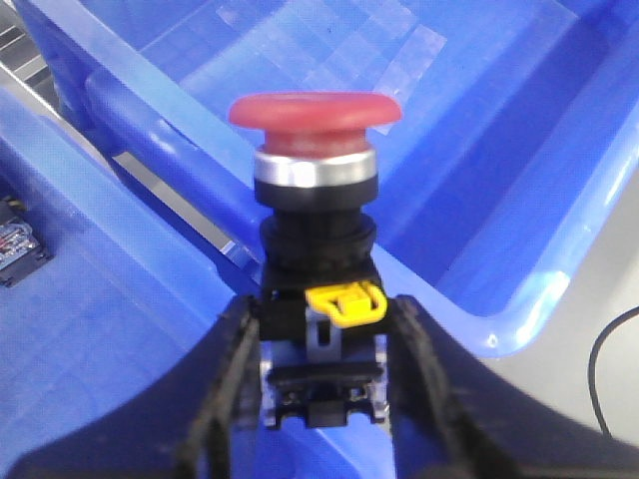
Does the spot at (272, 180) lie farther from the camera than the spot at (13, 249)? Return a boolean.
False
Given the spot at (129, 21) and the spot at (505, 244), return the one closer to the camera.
The spot at (505, 244)
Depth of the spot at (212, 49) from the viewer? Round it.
41 cm
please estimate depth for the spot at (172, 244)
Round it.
19 cm
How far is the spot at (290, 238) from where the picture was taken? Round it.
12 cm
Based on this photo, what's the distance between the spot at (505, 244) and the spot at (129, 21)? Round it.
31 cm
